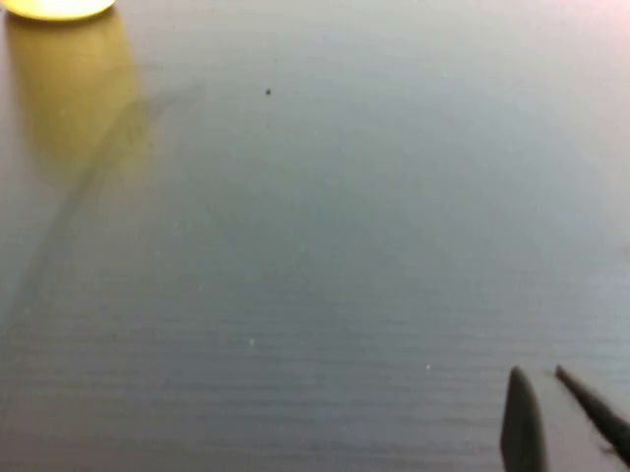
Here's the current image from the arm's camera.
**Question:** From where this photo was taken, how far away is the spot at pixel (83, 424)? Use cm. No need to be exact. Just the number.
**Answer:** 14

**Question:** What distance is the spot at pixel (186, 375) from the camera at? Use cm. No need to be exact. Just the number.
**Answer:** 15

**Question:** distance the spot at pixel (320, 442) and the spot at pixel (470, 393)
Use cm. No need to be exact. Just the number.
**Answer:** 4

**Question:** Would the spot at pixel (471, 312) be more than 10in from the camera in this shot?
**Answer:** Nope

